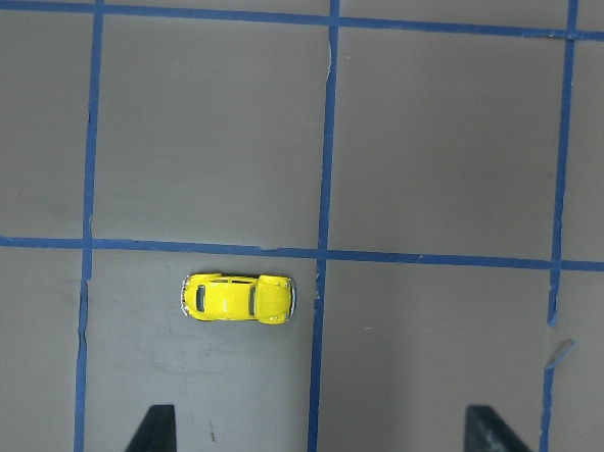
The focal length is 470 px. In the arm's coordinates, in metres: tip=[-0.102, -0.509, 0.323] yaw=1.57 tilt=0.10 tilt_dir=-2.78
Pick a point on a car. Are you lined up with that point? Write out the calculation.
Car: pixel (212, 296)
Where the gripper would land: (303, 298)
Error right in the image ≈ -0.090 m
Error up in the image ≈ 0.006 m
Image right, in the arm's axes = (cos(yaw), sin(yaw)) = (cos(1.57), sin(1.57)) = (0.001, 1.000)
Image up, in the arm's axes = (-sin(yaw), cos(yaw)) = (-1.000, 0.001)
Move = error right * image right + error up * image up = -0.090 * (0.001, 1.000) + 0.006 * (-1.000, 0.001) = (-0.006, -0.090) m
Goal = tip + move = (-0.102, -0.509) + (-0.006, -0.090) = (-0.108, -0.599) m
Length of the move = sqrt((-0.006)^2 + (-0.090)^2) = 0.090 m
Lined up (within 0.02 m)? 0.090 >= 0.02, so no
